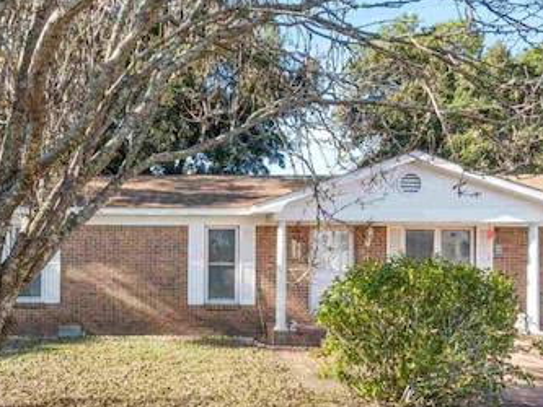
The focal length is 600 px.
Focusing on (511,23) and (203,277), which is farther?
(203,277)

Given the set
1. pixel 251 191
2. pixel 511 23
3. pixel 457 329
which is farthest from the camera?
pixel 251 191

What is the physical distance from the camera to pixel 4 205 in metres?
3.85

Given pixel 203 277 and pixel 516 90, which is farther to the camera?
pixel 203 277

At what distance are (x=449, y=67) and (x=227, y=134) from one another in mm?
2017

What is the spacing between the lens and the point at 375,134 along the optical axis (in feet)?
20.8

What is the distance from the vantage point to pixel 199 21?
4667 mm

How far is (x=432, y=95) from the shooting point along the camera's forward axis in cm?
512

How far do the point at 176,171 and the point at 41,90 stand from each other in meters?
19.7

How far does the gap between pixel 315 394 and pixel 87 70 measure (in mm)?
4755

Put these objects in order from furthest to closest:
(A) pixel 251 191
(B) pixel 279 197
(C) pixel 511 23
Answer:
(A) pixel 251 191 > (B) pixel 279 197 > (C) pixel 511 23

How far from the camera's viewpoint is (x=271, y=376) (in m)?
8.45

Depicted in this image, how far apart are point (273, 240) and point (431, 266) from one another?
6.63 metres

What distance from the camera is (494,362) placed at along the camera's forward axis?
20.5ft

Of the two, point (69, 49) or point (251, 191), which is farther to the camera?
point (251, 191)

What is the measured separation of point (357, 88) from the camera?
5671 mm

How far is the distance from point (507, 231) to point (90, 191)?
913 cm

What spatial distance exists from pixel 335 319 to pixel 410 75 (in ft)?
8.65

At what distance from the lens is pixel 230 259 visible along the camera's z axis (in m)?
12.9

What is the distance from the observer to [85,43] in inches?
215

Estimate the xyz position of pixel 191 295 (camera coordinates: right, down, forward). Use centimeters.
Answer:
(-171, 196, 1246)

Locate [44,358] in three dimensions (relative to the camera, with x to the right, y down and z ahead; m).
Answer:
(-3.71, 2.55, 9.25)

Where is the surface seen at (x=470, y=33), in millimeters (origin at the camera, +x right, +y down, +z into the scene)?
(1563, -1349, 5076)
